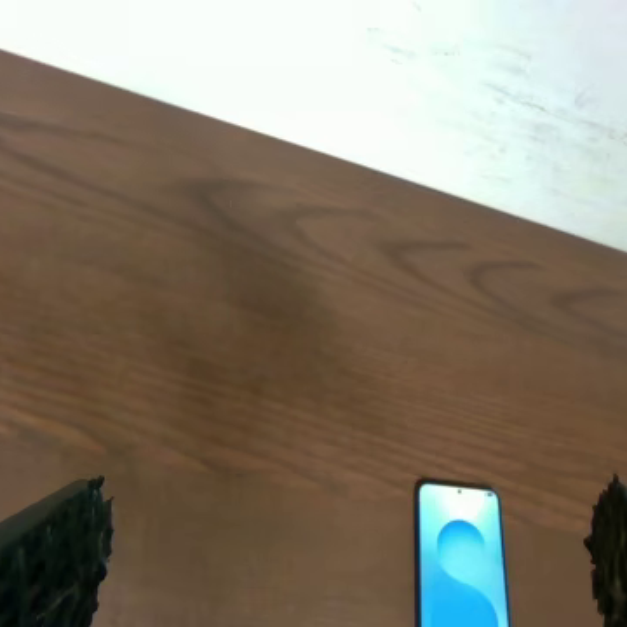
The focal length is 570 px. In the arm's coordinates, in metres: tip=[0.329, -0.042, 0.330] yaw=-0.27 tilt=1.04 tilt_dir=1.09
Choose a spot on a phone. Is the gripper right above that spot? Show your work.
Phone: pixel (458, 516)
Where the gripper would land: (176, 617)
Offset right in the image ≈ 0.207 m
Offset up in the image ≈ 0.078 m
Image right, in the arm's axes = (cos(yaw), sin(yaw)) = (cos(-0.27), sin(-0.27)) = (0.964, -0.267)
Image up, in the arm's axes = (-sin(yaw), cos(yaw)) = (0.267, 0.964)
Move = offset right * image right + offset up * image up = 0.207 * (0.964, -0.267) + 0.078 * (0.267, 0.964) = (0.220, 0.020) m
Goal = tip + move = (0.329, -0.042) + (0.220, 0.020) = (0.549, -0.022) m
Length of the move = sqrt(0.220^2 + 0.020^2) = 0.221 m
Lined up (within 0.02 m)? 0.221 >= 0.02, so no
